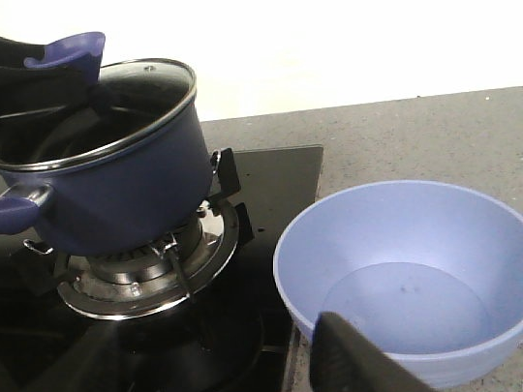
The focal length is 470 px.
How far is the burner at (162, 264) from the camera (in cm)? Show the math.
Physical span ≈ 16.1 cm
Opposite edges: (65, 301), (237, 236)
Apparent span = √((237 - 65)² + (301 - 236)²) = 184 px
Depth = focal length × physical span / apparent span = 470 × 16.1 / 184 = 41.1 cm
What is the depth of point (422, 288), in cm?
32.2
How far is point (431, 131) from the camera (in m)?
0.503
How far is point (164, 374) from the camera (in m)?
0.338
